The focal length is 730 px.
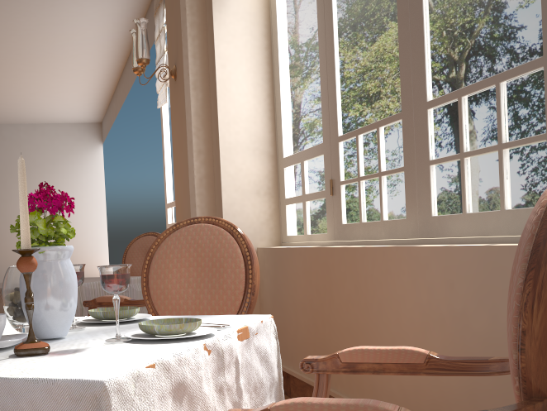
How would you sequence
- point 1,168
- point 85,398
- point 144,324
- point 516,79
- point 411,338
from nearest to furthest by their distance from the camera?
point 85,398 → point 144,324 → point 516,79 → point 411,338 → point 1,168

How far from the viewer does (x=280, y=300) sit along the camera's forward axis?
3.96 m

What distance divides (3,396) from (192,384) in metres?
0.32

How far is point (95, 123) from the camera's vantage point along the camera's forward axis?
1845 cm

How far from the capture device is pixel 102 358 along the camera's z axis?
1100 mm

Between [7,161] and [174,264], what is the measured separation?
54.9 ft

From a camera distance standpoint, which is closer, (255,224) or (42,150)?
(255,224)

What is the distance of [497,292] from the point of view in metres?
2.08

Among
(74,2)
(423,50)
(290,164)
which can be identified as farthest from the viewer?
(74,2)

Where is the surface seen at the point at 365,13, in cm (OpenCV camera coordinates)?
(39, -81, 323)

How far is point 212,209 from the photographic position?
14.7 ft

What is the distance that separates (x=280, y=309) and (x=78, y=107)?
13459 mm

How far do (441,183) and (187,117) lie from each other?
7.20 feet

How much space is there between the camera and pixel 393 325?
8.81 ft

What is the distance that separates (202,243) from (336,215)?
1.41 metres

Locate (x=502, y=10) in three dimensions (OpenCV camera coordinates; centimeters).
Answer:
(68, -58, 231)

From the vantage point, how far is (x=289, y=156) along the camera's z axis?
4209 mm

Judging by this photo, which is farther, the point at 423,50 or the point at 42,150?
the point at 42,150

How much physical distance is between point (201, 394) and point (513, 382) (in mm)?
484

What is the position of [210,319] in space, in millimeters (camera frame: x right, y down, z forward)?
(-139, 251, 1598)

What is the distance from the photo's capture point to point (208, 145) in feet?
14.8

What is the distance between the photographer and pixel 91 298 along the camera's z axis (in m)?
3.54
